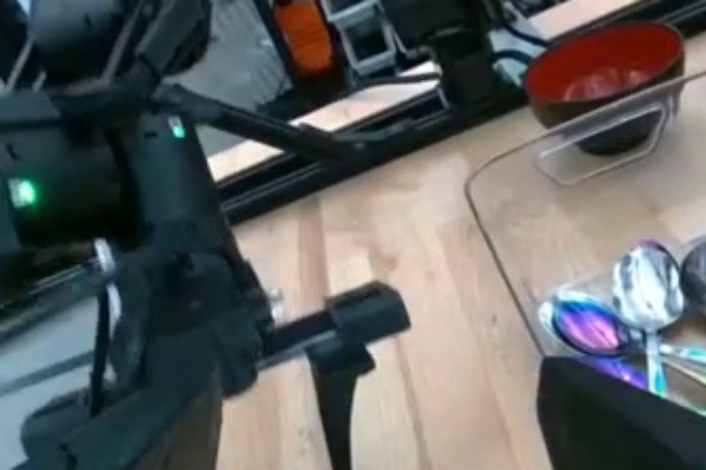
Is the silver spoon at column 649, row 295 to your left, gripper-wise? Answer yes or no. No
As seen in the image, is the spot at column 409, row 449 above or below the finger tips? The spot at column 409, row 449 appears below the finger tips in the image.
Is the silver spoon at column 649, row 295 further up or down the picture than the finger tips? In the picture, the silver spoon at column 649, row 295 appears further up.
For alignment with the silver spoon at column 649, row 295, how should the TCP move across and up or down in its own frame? Go 0.176 m right and 0.092 m down.
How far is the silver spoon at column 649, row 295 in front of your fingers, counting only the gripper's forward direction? Around 0.253 m forward.
